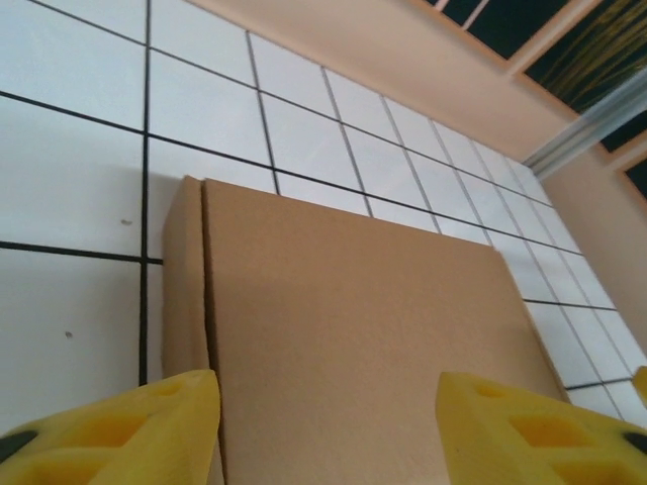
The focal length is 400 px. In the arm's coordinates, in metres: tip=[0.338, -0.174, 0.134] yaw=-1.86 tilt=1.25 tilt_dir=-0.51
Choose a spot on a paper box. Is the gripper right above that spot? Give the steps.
Paper box: at (354, 333)
Where the gripper would land: (162, 481)
Gap right in the picture ≈ 0.067 m
Gap up in the picture ≈ 0.068 m
Picture right, in the arm's axes = (cos(yaw), sin(yaw)) = (cos(-1.86), sin(-1.86)) = (-0.285, -0.958)
Picture up, in the arm's axes = (-sin(yaw), cos(yaw)) = (0.958, -0.285)
Move = gap right × picture right + gap up × picture up = 0.067 × (-0.285, -0.958) + 0.068 × (0.958, -0.285) = (0.046, -0.084) m
Goal = tip + move = (0.338, -0.174) + (0.046, -0.084) = (0.384, -0.258) m
Length of the move = √(0.046² + (-0.084)²) = 0.096 m
Lined up (within 0.02 m)? 0.096 ≥ 0.02, so no
